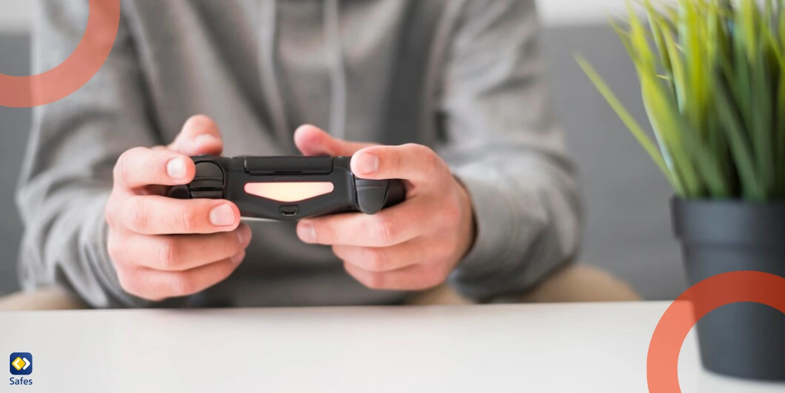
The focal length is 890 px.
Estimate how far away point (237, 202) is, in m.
0.60
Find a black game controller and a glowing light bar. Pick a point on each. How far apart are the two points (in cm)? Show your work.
Black game controller: pixel (287, 186), depth ≈ 59.4 cm
Glowing light bar: pixel (289, 191), depth ≈ 59.6 cm
Offset in the image plane ≈ 0.3 cm
Depth offset = 59.6 − 59.4 = 0.2 cm
Total distance = √(offset in the image plane² + depth offset²) = √(0.3² + 0.2²) = 0.4 cm
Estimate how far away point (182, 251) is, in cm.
64.7
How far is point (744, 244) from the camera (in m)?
0.49
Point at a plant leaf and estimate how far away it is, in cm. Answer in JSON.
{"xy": [629, 122], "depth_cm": 53.9}
